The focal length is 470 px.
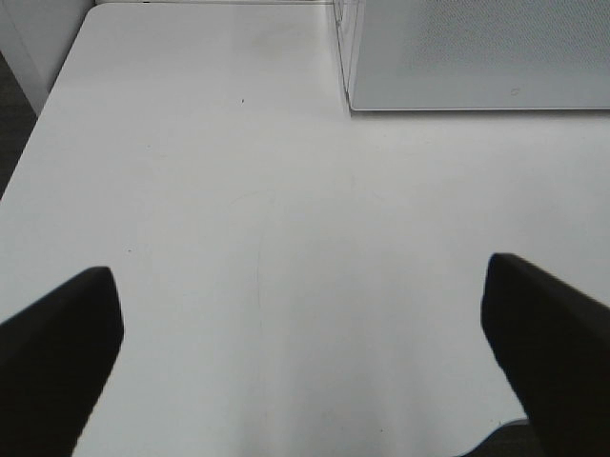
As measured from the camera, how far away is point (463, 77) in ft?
1.66

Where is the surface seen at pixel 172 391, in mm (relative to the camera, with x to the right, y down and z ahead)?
(-99, 140, 358)

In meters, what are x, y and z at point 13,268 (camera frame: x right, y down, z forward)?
(-0.257, 0.054, 0.422)

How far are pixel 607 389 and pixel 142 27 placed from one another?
27.98 inches

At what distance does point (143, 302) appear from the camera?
404 millimetres

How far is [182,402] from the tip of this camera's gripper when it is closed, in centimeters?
27.5

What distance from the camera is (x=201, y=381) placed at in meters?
0.36

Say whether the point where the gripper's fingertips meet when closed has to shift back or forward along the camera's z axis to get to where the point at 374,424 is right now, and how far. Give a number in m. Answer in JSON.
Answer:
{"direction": "forward", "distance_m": 0.226}

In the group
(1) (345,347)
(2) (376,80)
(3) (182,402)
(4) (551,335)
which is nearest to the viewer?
(4) (551,335)

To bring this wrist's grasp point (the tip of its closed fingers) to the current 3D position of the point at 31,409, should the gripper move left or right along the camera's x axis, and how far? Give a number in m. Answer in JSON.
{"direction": "left", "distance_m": 0.049}

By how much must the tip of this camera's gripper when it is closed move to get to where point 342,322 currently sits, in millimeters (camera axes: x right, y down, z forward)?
(33, 65, 275)

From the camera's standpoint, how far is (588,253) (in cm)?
44.4

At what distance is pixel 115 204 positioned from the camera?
469 millimetres

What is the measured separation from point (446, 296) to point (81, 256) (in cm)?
32.9

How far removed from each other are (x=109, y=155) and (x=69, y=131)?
0.07 m

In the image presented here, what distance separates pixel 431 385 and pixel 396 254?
0.12m

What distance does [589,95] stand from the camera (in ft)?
1.75

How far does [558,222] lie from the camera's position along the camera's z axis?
0.47m

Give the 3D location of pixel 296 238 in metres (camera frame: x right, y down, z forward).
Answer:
(-0.006, 0.030, 0.449)

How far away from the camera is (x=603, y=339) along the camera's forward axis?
8.0 cm

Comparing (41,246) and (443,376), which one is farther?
(41,246)

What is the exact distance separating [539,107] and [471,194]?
15.4cm

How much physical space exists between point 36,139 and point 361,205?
1.194ft

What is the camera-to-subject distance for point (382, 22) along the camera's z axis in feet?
1.47

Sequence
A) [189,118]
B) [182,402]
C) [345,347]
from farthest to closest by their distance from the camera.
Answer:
[189,118], [345,347], [182,402]

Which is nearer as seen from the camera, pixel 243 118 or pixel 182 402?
pixel 182 402

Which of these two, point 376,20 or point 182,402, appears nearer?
point 182,402
